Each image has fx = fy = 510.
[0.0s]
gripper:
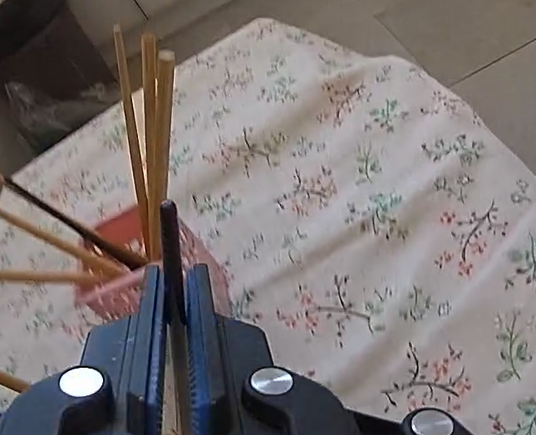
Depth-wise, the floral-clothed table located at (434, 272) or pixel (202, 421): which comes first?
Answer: Pretty sure it's pixel (202, 421).
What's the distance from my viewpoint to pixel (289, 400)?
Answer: That's 0.081 m.
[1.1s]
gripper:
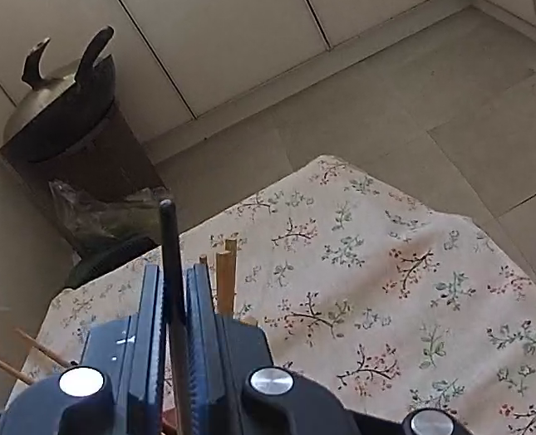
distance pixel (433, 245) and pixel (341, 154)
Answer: It's about 0.634 m.
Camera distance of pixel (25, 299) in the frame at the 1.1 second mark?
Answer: It's 0.956 m away.
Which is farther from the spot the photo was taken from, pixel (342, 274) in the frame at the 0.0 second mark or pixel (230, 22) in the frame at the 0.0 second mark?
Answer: Pixel (230, 22) in the frame at the 0.0 second mark is deeper.
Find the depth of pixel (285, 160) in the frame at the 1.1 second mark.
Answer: Close to 1.178 m.
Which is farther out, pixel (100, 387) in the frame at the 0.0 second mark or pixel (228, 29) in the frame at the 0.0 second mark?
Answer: The farther one is pixel (228, 29) in the frame at the 0.0 second mark.
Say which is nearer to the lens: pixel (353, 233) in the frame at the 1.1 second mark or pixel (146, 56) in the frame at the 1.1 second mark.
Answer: I'd say pixel (353, 233) in the frame at the 1.1 second mark.
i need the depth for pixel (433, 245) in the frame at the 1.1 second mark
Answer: About 0.489 m.
